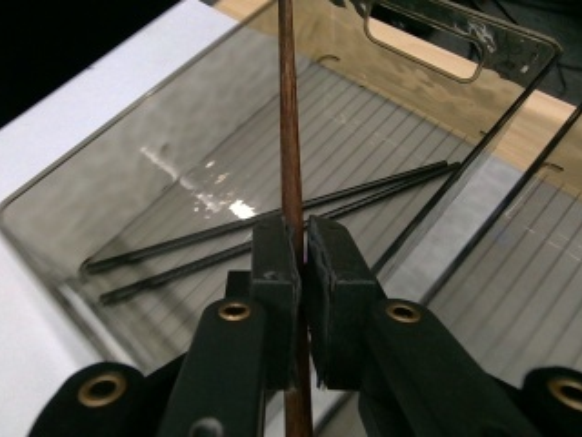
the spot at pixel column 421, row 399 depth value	5.3 centimeters
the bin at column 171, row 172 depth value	26.4 centimeters
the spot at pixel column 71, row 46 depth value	42.8 centimeters
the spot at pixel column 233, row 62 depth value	25.2 centimeters
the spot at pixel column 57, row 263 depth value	21.7 centimeters
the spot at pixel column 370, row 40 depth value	29.2 centimeters
